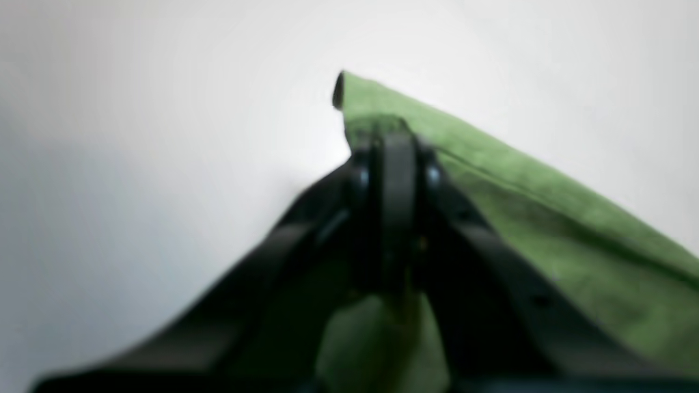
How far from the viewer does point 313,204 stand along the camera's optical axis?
0.304 ft

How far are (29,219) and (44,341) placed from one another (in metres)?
0.060

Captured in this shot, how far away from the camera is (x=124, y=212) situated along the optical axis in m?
0.203

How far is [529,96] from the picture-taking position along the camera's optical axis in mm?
239

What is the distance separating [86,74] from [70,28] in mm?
35

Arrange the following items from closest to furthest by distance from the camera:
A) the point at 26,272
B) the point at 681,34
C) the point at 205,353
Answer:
the point at 205,353
the point at 26,272
the point at 681,34

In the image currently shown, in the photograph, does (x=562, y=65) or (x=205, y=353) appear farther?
(x=562, y=65)

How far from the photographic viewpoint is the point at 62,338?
0.186 meters

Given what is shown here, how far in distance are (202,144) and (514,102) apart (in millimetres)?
196

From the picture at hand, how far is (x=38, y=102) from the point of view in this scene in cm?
21.6

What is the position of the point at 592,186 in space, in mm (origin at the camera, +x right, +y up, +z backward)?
(156, 6, -224)

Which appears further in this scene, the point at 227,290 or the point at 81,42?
the point at 81,42

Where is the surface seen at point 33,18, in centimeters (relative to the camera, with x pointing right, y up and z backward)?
(-18.7, 10.6, -23.1)

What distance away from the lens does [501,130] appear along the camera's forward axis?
9.05 inches

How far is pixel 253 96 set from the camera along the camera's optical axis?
22.5 centimetres

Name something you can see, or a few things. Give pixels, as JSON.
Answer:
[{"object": "t-shirt", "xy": [555, 225]}]

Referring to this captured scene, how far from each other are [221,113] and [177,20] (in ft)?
0.236

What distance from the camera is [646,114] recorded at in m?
0.243
